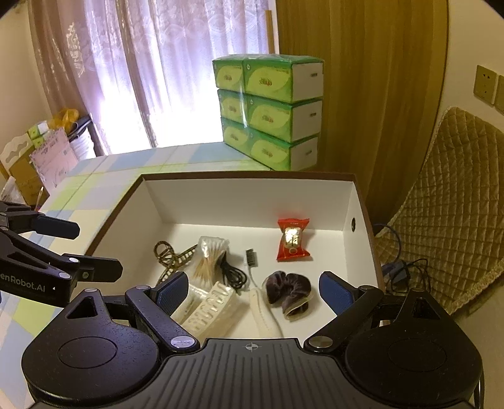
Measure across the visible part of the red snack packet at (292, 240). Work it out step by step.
Real size ≈ 6.3 cm
Opposite edges: (292, 218), (293, 258)
Size in pixels = √((293 - 292)² + (258 - 218)²) = 40 px
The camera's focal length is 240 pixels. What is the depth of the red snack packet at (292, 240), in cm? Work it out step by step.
Depth = focal length · real size / size in pixels = 240 · 6.3 / 40 = 37.8 cm
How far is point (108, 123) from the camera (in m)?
1.376
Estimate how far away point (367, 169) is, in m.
0.689
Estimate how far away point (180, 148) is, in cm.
66.6
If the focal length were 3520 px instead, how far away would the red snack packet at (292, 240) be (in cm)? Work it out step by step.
Depth = focal length · real size / size in pixels = 3520 · 6.3 / 40 = 554.4 cm
